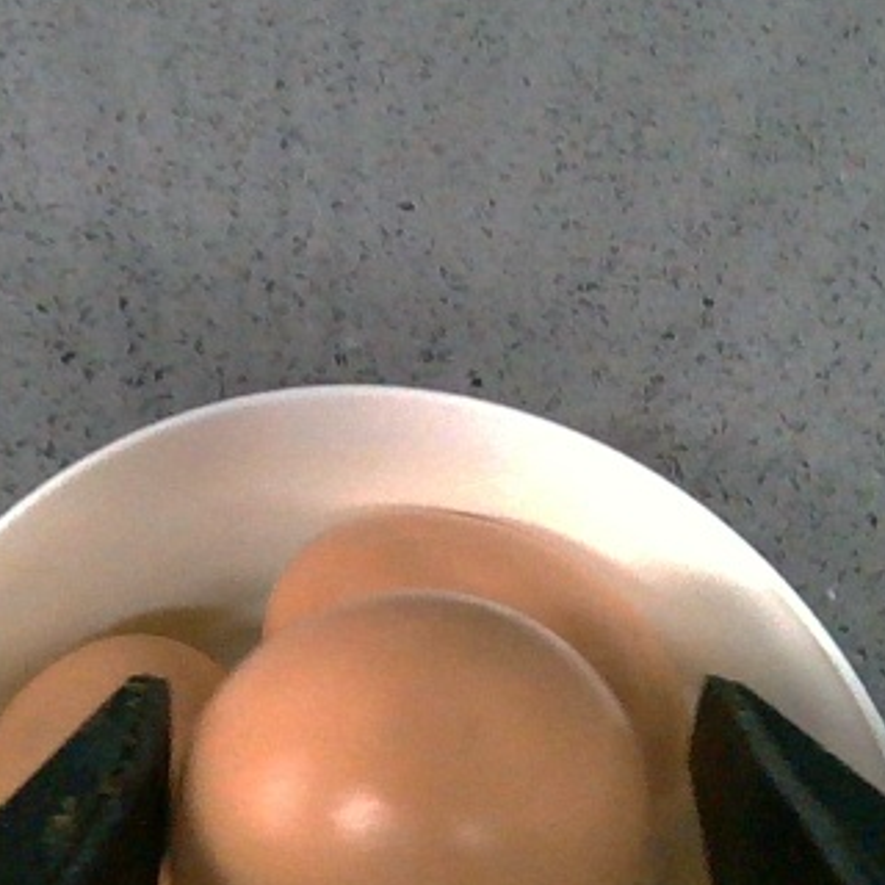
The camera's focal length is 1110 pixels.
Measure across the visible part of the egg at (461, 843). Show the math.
Real size ≈ 4.0 cm
Edges: (175, 843), (651, 843)
Apparent size = 651 - 175 = 476 px
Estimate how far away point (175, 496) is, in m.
0.138
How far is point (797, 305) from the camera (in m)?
0.209
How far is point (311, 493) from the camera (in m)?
0.142
